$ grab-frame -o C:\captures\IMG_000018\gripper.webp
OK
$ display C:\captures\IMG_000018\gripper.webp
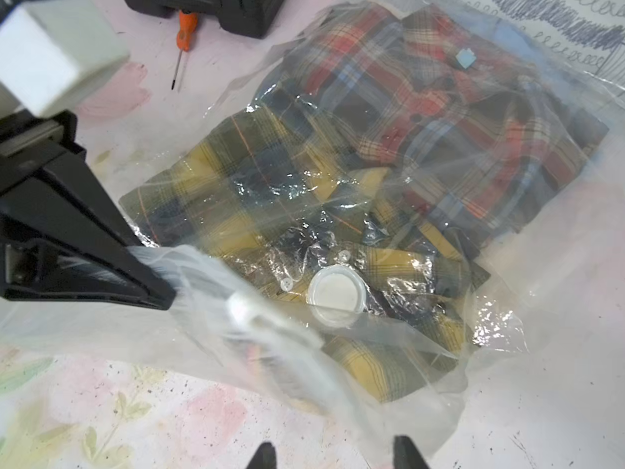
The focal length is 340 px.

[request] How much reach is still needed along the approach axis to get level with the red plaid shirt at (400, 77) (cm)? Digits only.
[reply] 37.7
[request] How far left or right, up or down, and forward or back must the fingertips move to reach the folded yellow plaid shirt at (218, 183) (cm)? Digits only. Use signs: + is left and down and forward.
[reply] +12.5, -0.2, +30.6
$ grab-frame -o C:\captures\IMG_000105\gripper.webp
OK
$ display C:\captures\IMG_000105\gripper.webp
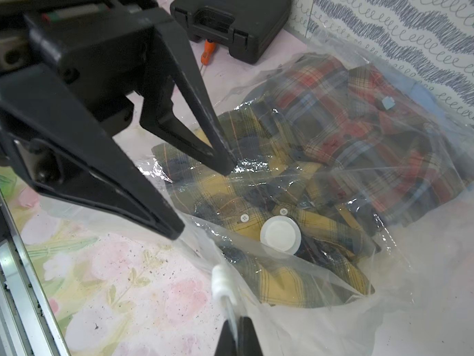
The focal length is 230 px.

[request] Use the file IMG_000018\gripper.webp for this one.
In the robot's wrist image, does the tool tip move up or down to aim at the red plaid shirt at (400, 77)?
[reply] up
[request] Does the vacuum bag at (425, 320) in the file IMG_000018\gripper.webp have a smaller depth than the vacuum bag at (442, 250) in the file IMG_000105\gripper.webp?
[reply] yes
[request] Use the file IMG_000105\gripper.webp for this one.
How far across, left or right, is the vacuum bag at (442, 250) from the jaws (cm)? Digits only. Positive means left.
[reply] -32.8
